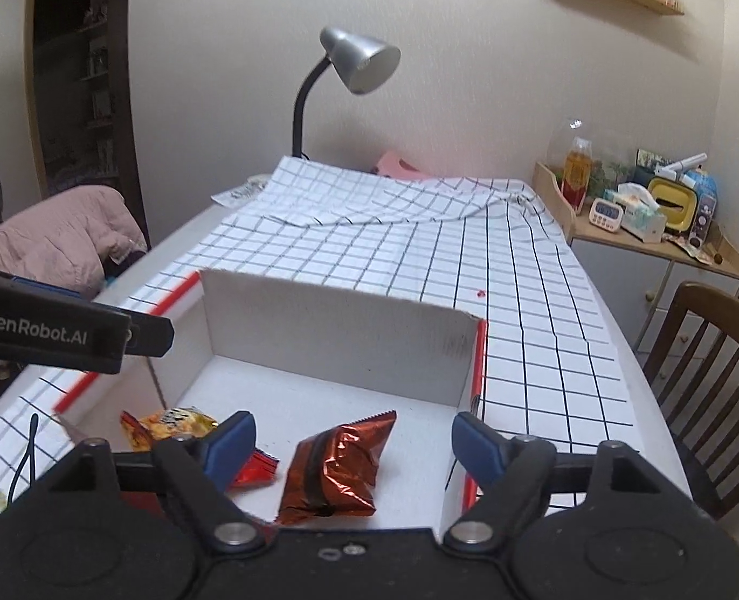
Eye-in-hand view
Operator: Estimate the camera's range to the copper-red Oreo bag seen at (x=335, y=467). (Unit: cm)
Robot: The camera is 25.7 cm from the copper-red Oreo bag seen at (x=335, y=467).
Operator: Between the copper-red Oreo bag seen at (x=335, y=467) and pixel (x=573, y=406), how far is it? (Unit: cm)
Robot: I'd say 27.7 cm.
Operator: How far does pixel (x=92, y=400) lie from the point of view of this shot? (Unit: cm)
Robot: Roughly 24.2 cm from the viewpoint.
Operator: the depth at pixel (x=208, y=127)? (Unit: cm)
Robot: About 107.6 cm.
